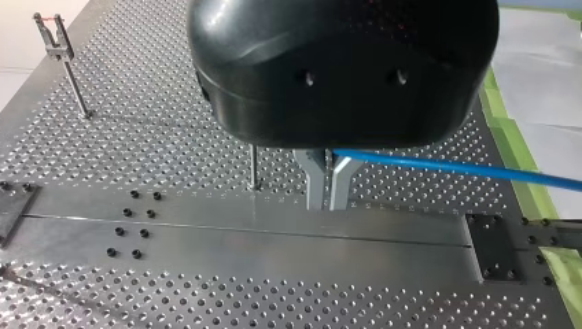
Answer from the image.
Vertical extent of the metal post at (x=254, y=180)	46mm
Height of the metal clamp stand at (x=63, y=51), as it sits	155mm
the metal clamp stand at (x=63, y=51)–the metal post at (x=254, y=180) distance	314mm
